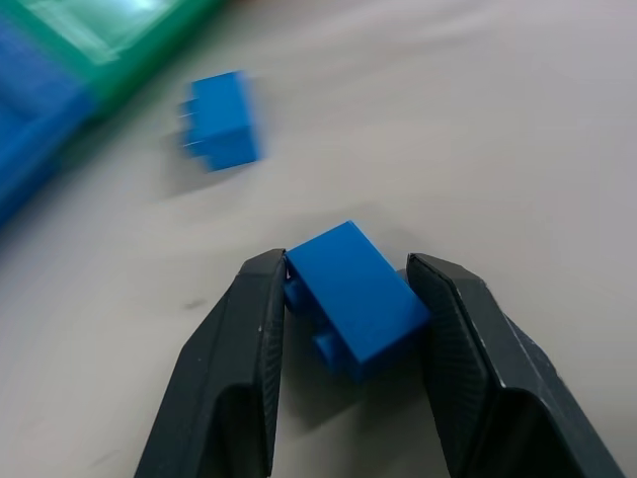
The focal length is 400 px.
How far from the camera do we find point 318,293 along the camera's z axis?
3.59 inches

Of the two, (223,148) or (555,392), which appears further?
(223,148)

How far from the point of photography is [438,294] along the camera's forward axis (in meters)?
0.081

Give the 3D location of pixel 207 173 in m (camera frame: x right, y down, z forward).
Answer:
(-0.042, -0.025, 0.150)

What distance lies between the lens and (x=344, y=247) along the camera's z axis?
100 millimetres

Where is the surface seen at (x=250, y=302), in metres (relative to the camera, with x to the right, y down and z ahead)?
(-0.013, 0.012, 0.074)

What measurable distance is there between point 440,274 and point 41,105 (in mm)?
131

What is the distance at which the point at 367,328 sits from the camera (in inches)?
3.38

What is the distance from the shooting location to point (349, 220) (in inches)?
4.60

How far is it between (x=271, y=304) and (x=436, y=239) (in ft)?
0.171

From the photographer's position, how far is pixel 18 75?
122 mm

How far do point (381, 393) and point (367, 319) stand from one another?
1.7 centimetres

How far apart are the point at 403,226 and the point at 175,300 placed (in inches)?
2.71

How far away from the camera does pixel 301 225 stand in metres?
0.121

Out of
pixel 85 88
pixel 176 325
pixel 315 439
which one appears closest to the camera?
pixel 315 439

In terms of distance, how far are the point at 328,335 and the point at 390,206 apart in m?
0.047

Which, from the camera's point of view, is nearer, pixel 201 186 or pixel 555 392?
pixel 555 392

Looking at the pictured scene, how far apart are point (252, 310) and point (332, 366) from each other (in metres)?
0.029

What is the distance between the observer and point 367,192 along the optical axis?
12.5cm

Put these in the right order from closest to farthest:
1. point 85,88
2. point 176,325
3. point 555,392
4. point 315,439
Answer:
point 555,392
point 315,439
point 176,325
point 85,88

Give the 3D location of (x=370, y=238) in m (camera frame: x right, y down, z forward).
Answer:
(0.014, 0.000, 0.109)

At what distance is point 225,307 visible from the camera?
0.073 metres

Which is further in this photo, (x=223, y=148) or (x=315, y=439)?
(x=223, y=148)
